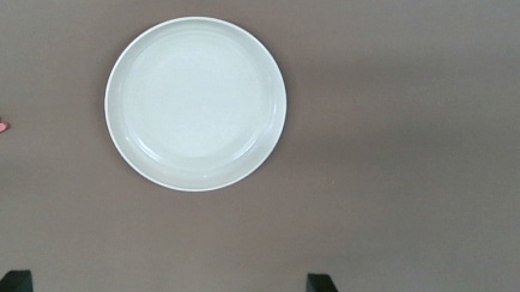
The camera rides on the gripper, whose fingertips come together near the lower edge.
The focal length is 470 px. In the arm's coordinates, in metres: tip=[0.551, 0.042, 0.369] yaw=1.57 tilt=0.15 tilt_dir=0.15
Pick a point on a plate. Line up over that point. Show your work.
Plate: pixel (194, 90)
Going straight down, the gripper lands at: (183, 83)
Gap right in the picture: about 0.012 m
Gap up in the picture: about -0.009 m
Picture right, in the arm's axes = (cos(yaw), sin(yaw)) = (cos(1.57), sin(1.57)) = (0.001, 1.000)
Picture up, in the arm's axes = (-sin(yaw), cos(yaw)) = (-1.000, 0.001)
Move = gap right * picture right + gap up * picture up = 0.012 * (0.001, 1.000) + (-0.009) * (-1.000, 0.001) = (0.009, 0.012) m
Target = tip + move = (0.551, 0.042) + (0.009, 0.012) = (0.560, 0.054) m
Length of the move = sqrt(0.009^2 + 0.012^2) = 0.015 m
Already lined up (within 0.02 m)? 0.015 < 0.02, so yes
